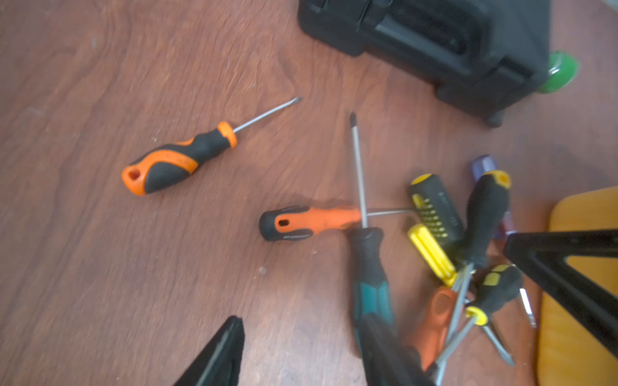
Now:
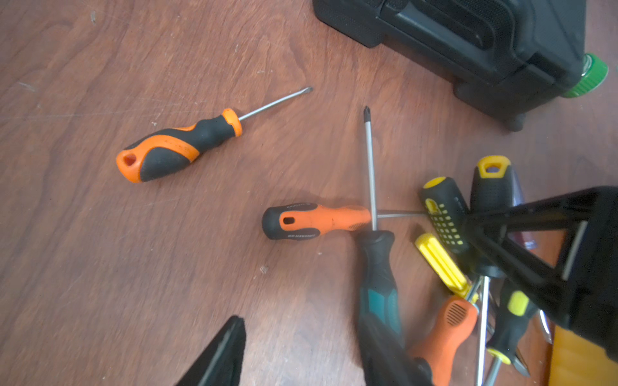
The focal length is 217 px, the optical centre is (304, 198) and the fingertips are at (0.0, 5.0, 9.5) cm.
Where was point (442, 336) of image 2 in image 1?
[430, 325]
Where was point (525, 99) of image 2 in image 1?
[501, 98]
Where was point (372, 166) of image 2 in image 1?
[360, 168]
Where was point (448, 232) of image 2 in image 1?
[433, 225]
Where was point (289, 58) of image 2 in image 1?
[278, 71]
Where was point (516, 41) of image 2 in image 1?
[487, 46]
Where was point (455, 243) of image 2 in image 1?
[440, 235]
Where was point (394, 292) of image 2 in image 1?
[385, 284]
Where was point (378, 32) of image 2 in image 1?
[360, 42]
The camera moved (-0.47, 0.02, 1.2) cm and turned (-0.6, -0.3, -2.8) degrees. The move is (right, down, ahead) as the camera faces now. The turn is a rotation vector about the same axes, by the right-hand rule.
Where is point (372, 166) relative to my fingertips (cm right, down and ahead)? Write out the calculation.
Match in image 1: (360, 168)
Lens distortion: small
Corrected for the turn = (360, 168) rotated by (0.6, 0.3, 2.8) degrees = (363, 168)
Parallax in x = 363 - 372 = -9 px, too small to triangulate
Depth by eye: about 18.1 cm
Right of the camera: about 5.7 cm
Down from the camera: about -2.5 cm
From the fingertips = (right, down, depth) - fingertips = (5.7, -2.5, 18.1) - (0.0, 5.0, 9.5) = (5.7, -7.5, 8.6) cm
Between the fingers? no
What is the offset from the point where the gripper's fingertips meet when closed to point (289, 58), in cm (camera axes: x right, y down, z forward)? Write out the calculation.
Match in image 1: (278, 71)
Lens distortion: small
Corrected for the turn = (278, 71) rotated by (0.6, 0.3, 2.8) degrees = (285, 67)
Parallax in y = 67 - 58 = 9 px, too small to triangulate
Depth by eye: about 19.2 cm
Right of the camera: about -1.3 cm
Down from the camera: about -11.7 cm
From the fingertips = (right, down, depth) - fingertips = (-1.3, -11.7, 19.2) - (0.0, 5.0, 9.5) = (-1.3, -16.7, 9.7) cm
Between the fingers? no
